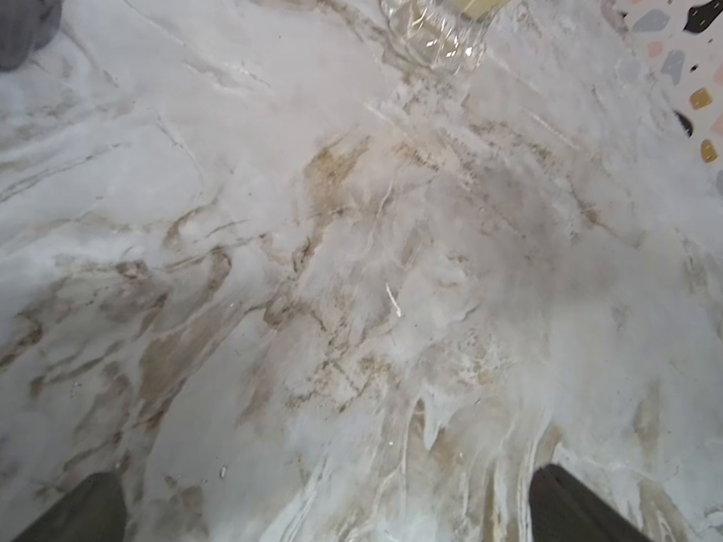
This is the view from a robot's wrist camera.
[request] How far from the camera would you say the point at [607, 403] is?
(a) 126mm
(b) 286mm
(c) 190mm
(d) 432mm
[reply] b
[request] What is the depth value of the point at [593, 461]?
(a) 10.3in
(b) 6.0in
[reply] a
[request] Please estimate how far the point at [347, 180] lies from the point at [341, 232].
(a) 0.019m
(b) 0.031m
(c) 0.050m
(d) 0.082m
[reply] b
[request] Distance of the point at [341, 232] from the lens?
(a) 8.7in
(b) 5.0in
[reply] a
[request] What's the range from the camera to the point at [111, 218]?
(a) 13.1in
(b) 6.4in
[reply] b
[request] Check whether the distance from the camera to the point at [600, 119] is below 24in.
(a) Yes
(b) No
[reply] a
